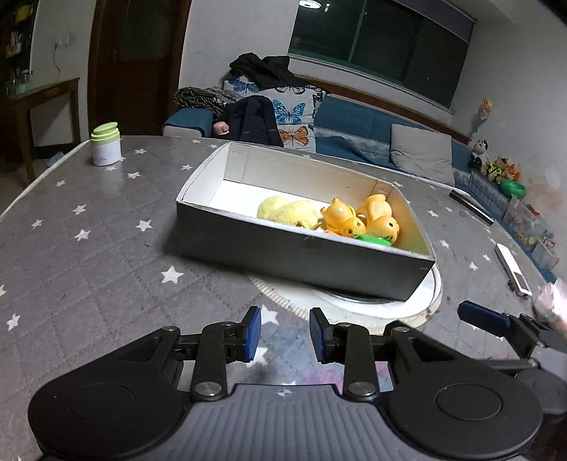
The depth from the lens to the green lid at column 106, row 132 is 374 millimetres.
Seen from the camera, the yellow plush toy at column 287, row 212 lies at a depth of 282 millimetres.
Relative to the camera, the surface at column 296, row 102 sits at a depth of 1477 millimetres.
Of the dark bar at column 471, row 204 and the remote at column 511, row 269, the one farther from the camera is the dark bar.
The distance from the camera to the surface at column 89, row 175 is 373 millimetres.
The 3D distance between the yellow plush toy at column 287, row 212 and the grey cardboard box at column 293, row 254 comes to 51 millimetres.
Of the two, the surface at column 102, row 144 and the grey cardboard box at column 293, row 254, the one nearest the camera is the grey cardboard box at column 293, row 254.
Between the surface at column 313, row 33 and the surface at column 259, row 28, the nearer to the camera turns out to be the surface at column 259, row 28.
